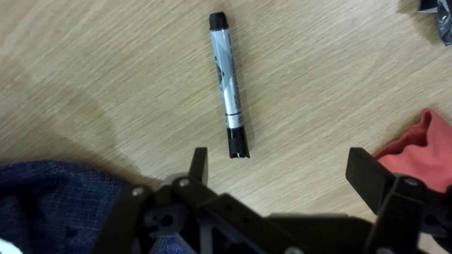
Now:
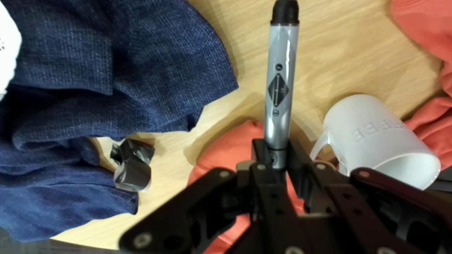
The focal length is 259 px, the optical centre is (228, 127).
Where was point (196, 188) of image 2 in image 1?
on the gripper
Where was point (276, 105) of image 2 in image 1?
moved
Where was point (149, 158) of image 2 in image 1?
out of view
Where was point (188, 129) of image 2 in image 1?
out of view
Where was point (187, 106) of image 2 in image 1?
out of view
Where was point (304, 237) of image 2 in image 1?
on the gripper
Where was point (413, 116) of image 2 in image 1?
out of view
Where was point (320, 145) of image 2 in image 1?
out of view
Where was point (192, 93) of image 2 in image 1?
out of view
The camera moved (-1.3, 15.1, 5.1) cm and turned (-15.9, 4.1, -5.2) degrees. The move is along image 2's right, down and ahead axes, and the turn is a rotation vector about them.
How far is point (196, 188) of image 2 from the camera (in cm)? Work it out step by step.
In image 1: it moves with the camera, so can't triangulate
Depth ≈ 11.0 cm
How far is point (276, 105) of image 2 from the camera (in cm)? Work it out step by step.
In image 1: it moved, so can't triangulate
Depth ≈ 15.1 cm
